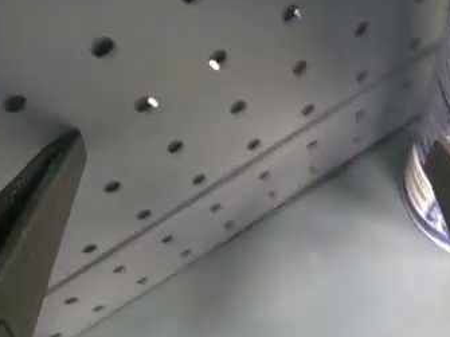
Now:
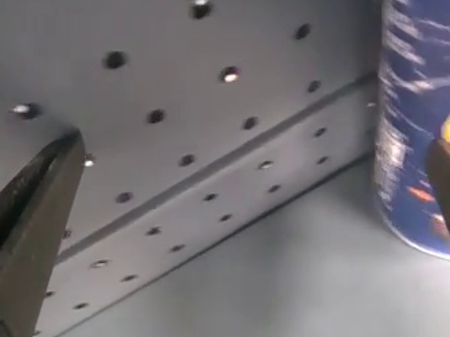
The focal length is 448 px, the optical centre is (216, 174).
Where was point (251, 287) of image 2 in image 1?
[291, 251]
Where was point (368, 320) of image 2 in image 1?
[396, 272]
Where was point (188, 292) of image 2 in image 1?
[235, 257]
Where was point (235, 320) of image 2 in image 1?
[280, 279]
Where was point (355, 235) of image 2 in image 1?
[379, 202]
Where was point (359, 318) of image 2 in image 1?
[388, 271]
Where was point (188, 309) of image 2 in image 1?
[236, 272]
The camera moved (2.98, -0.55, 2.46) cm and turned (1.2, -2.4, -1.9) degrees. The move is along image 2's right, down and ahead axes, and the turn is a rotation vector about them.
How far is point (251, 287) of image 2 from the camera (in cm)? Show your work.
Match in image 1: (291, 251)
Lens distortion: small
Corrected for the turn = (291, 251) rotated by (-1.2, 2.4, 1.9) degrees = (308, 264)
Parallax in x = 308 - 251 = 57 px
Pixels from centre = 308 - 216 = 92 px
Depth = (focal length * move right - pixels from centre * move ahead) / parallax = (448 * 2.98 - 92 * 2.46) / 57 = (1335.04 - 226.32) / 57 = 1108.72 / 57 = 19.5 cm
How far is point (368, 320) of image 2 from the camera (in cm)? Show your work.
Match in image 1: (396, 272)
Lens distortion: small
Corrected for the turn = (396, 272) rotated by (-1.2, 2.4, 1.9) degrees = (416, 290)
Parallax in x = 416 - 368 = 48 px
Pixels from centre = 416 - 216 = 200 px
Depth = (focal length * move right - pixels from centre * move ahead) / parallax = (448 * 2.98 - 200 * 2.46) / 48 = (1335.04 - 492) / 48 = 843.04 / 48 = 17.6 cm
